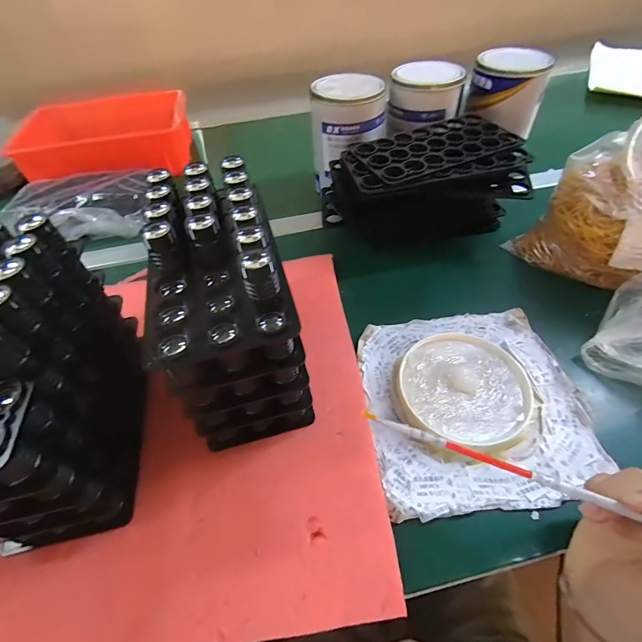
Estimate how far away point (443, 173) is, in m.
0.412
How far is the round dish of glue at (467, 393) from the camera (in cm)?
34.2
